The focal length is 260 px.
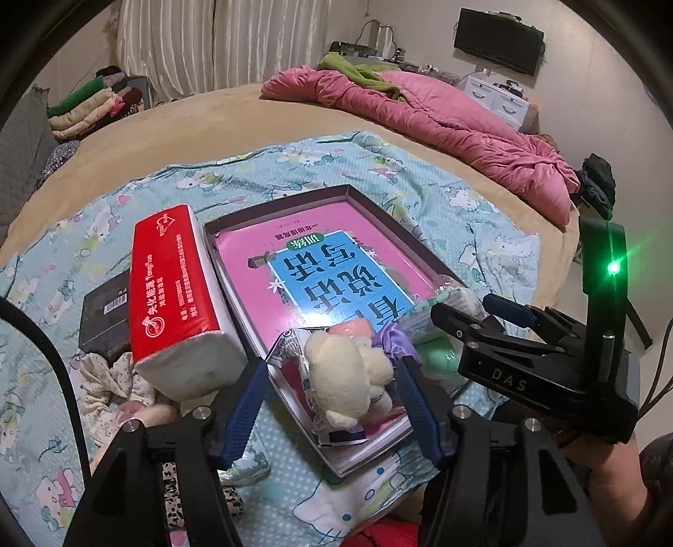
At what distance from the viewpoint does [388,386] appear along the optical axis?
171mm

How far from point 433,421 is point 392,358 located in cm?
10.2

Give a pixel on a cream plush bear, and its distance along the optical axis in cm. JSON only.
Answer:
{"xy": [349, 370], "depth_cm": 14.9}

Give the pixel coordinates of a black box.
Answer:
(103, 312)

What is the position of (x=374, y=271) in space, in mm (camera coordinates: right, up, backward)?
(48, 27, -302)

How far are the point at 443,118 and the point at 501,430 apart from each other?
857 millimetres

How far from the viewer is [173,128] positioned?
0.626 m

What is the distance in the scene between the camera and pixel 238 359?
183mm

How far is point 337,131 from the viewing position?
0.630m

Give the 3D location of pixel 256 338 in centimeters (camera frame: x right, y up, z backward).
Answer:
(-7.3, -4.1, -23.3)

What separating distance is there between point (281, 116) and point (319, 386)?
0.856 meters

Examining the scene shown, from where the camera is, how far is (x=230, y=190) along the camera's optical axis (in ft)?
1.296

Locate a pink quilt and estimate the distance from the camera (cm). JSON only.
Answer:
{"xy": [442, 122], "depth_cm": 60.8}

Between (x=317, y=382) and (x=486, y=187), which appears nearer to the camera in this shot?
(x=317, y=382)

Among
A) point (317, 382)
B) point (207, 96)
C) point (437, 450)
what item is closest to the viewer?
point (437, 450)

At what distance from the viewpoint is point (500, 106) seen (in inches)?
47.66

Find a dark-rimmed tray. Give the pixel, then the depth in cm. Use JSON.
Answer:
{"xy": [378, 219], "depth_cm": 34.7}

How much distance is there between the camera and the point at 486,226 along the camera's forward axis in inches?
15.48

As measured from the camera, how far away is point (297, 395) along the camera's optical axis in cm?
18.4

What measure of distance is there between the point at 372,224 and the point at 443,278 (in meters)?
0.131

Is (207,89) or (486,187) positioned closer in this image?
(486,187)
